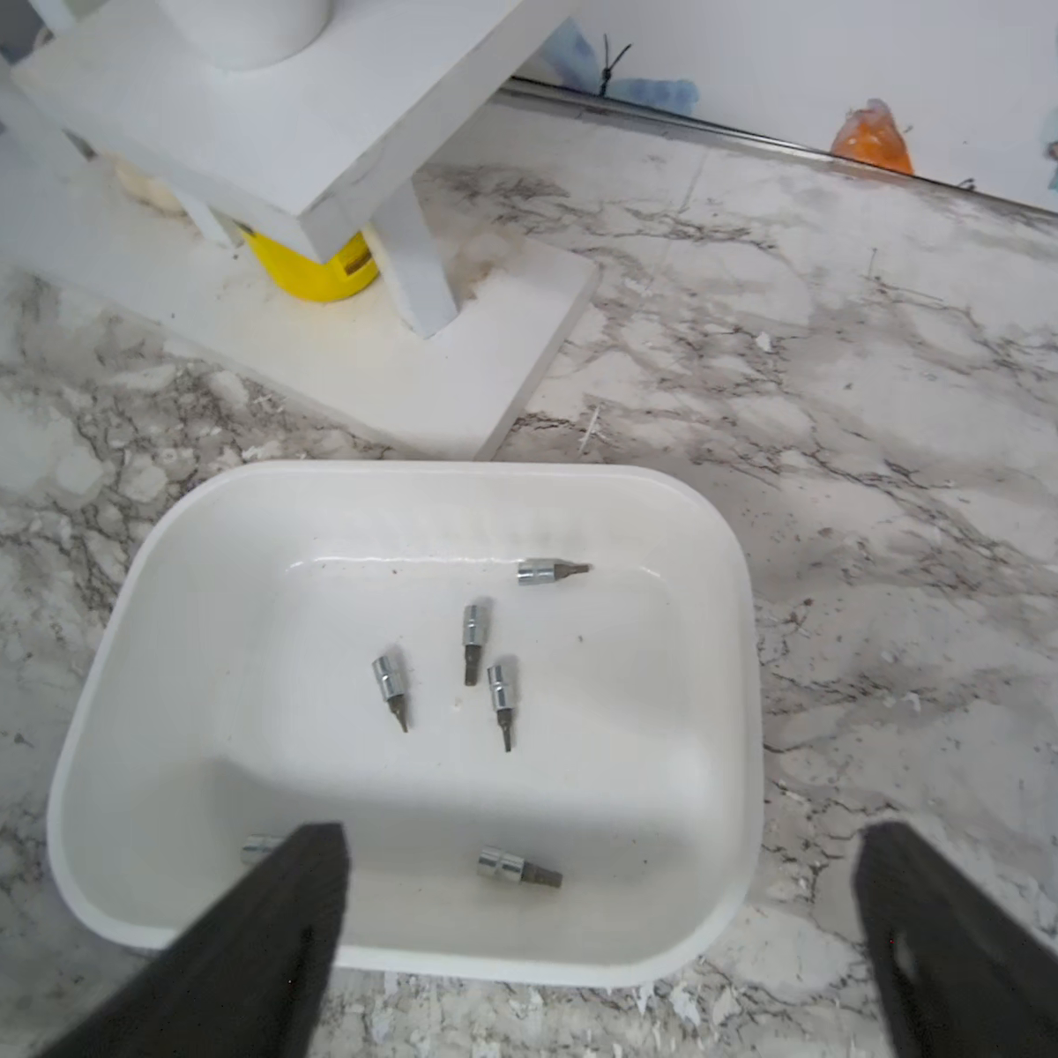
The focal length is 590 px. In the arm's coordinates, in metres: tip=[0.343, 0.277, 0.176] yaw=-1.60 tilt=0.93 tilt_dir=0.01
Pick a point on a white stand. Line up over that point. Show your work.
White stand: pixel (377, 367)
Spot straight below the gripper: (609, 854)
Offset right in the image ≈ -0.127 m
Offset up in the image ≈ 0.222 m
Image right, in the arm's axes = (cos(yaw), sin(yaw)) = (cos(-1.60), sin(-1.60)) = (-0.029, -1.000)
Image up, in the arm's axes = (-sin(yaw), cos(yaw)) = (1.000, -0.029)
Move = offset right · image right + offset up · image up = -0.127 · (-0.029, -1.000) + 0.222 · (1.000, -0.029) = (0.226, 0.121) m
Goal = tip + move = (0.343, 0.277) + (0.226, 0.121) = (0.569, 0.398) m
Length of the move = √(0.226² + 0.121²) = 0.256 m
Already lined up (within 0.02 m)? 0.256 ≥ 0.02, so no
